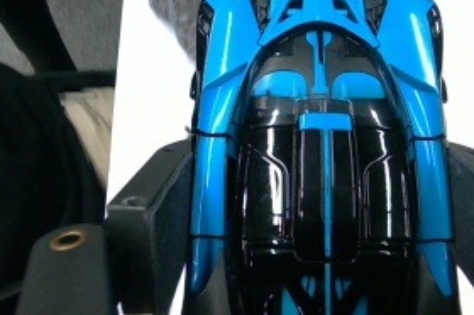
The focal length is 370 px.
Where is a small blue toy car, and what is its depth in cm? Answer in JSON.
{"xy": [322, 231], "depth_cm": 7.1}
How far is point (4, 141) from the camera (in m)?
0.371
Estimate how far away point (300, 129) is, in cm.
7.3
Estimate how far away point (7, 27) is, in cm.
48.5
